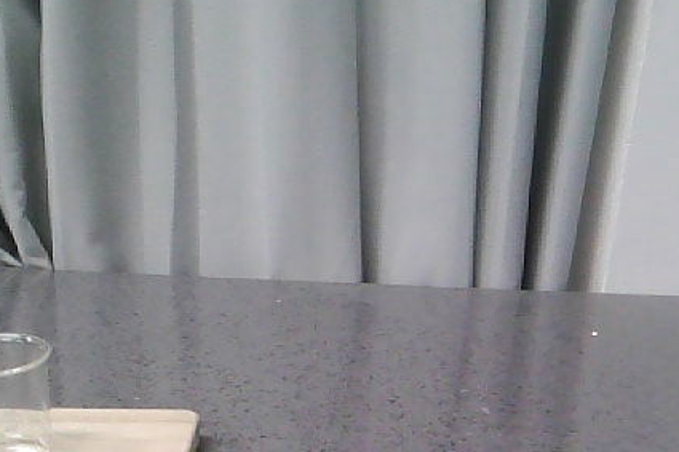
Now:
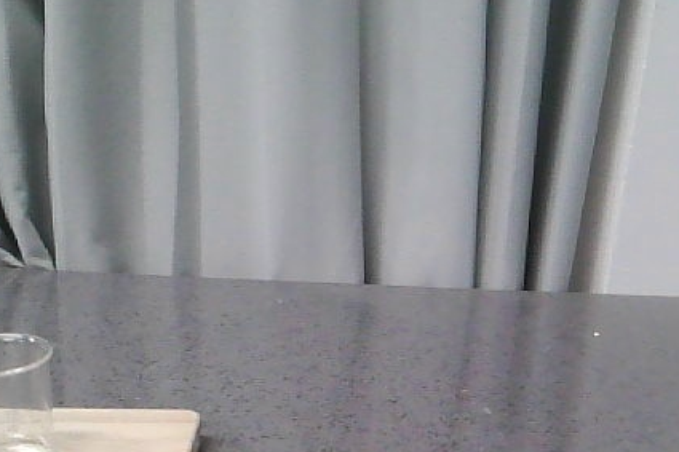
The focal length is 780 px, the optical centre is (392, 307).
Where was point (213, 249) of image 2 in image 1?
[211, 248]
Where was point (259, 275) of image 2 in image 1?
[257, 274]
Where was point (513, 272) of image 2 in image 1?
[512, 270]
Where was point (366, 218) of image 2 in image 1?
[365, 216]
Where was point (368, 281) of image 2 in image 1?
[366, 280]
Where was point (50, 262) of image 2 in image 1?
[48, 262]
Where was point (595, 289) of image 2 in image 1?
[593, 288]
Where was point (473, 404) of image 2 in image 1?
[472, 404]
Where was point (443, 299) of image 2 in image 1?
[441, 298]
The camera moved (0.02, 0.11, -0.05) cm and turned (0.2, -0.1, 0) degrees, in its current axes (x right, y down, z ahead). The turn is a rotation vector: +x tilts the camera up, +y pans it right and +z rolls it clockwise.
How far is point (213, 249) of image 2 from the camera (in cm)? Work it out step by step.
Same point in image 1: (211, 248)
Lens distortion: small
Without the rotation = (211, 248) rotated by (-0.2, 0.1, 0) degrees = (212, 251)
Disparity in y = 251 - 249 = 2 px, too small to triangulate
Depth ≈ 78.3 cm
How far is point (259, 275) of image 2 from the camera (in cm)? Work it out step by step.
Same point in image 1: (257, 274)
Lens distortion: small
Without the rotation = (257, 274) rotated by (-0.2, 0.1, 0) degrees = (258, 277)
Disparity in y = 277 - 275 = 2 px, too small to triangulate
Depth ≈ 77.9 cm
